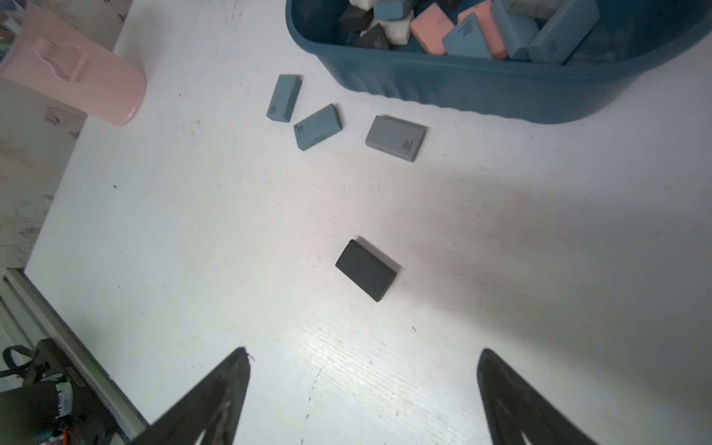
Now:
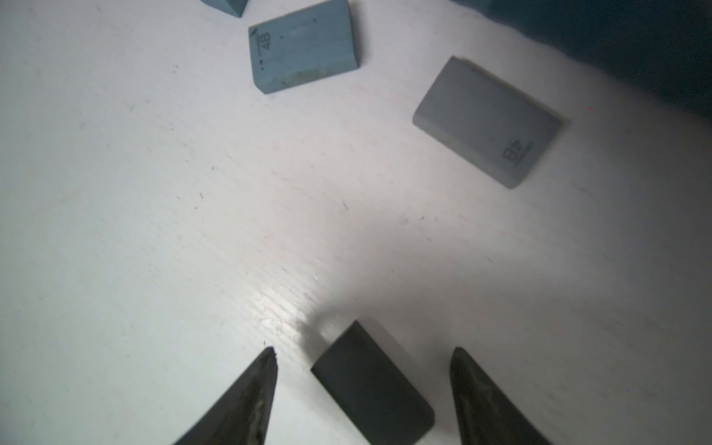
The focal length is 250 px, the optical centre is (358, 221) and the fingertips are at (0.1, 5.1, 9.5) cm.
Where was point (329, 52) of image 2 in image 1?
[328, 126]
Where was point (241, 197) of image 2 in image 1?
[296, 199]
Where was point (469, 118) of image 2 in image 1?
[386, 137]
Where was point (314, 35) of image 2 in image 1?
[320, 121]
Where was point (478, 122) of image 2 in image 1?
[390, 137]
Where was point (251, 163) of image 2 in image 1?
[299, 182]
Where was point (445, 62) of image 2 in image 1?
[374, 118]
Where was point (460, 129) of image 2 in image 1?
[384, 142]
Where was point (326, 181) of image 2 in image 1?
[334, 181]
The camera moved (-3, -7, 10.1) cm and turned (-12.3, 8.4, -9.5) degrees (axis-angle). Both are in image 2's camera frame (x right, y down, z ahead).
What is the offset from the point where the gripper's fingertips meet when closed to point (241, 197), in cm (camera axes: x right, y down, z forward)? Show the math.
Same point in image 1: (296, 199)
Lens distortion: small
Corrected for the turn = (296, 199) rotated by (12.3, -8.4, 9.5) degrees = (261, 126)
Disparity in y = 126 − 197 = -71 px
Pixels from centre = 126 − 221 = -95 px
Depth = (focal length × move down − pixels from centre × move ahead) / disparity = (250 × (-7) − (-95) × 10.1) / (-71) = (-1750 − (-959.5)) / (-71) = -790.5 / (-71) = 11.1 cm
Right of the camera = (x − centre x) × depth / focal length = (241 − 358) × 11.1 / 250 = -5.2 cm
Down from the camera = (y − centre y) × depth / focal length = (197 − 221) × 11.1 / 250 = -1.1 cm
From the fingertips = (right, down, depth) − fingertips = (-5.2, -1.1, 11.1) − (0.1, 5.1, 9.5) = (-5.3, -6.2, 1.6) cm
Would closing now pinch that exact spot? no
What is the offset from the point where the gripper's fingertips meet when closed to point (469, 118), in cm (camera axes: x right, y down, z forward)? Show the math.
Same point in image 1: (386, 137)
Lens distortion: small
Corrected for the turn = (386, 137) rotated by (12.3, -8.4, 9.5) degrees = (370, 76)
Disparity in x = 370 − 469 = -99 px
Pixels from centre = 370 − 358 = 12 px
Depth = (focal length × move right − pixels from centre × move ahead) / disparity = (250 × (-3) − 12 × 10.1) / (-99) = (-750 − 121.2) / (-99) = -871.2 / (-99) = 8.8 cm
Right of the camera ≈ 3.9 cm
Down from the camera ≈ -3.4 cm
From the fingertips = (right, down, depth) − fingertips = (3.9, -3.4, 8.8) − (0.1, 5.1, 9.5) = (3.8, -8.5, -0.7) cm
Would closing now pinch that exact spot? no
